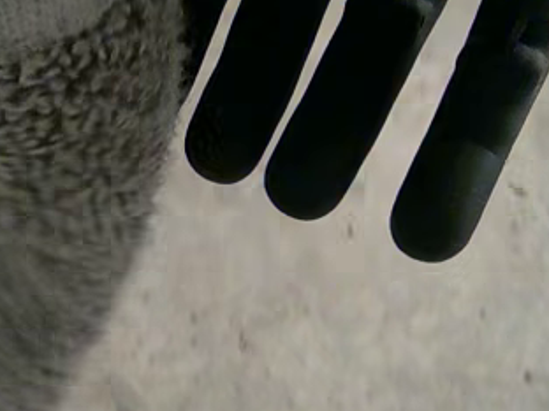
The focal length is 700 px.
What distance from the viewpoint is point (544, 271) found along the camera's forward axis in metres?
0.776

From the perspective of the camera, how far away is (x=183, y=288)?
22.81 inches

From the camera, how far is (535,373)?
71.6 cm

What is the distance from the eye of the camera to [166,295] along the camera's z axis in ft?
1.872

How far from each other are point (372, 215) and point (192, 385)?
25.6 cm

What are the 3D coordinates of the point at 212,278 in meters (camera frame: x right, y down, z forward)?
(-0.054, 0.063, 0.594)

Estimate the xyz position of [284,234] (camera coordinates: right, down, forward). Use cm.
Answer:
(0.8, 2.7, 64.3)

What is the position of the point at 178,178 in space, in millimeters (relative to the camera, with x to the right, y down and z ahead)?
(-86, -24, 616)

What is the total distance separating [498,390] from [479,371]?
0.090 ft

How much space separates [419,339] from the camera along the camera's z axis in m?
0.668

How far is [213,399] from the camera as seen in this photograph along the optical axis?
0.558 m

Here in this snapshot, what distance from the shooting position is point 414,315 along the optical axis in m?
0.677

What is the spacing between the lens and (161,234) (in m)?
0.590

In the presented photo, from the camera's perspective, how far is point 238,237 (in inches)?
24.42
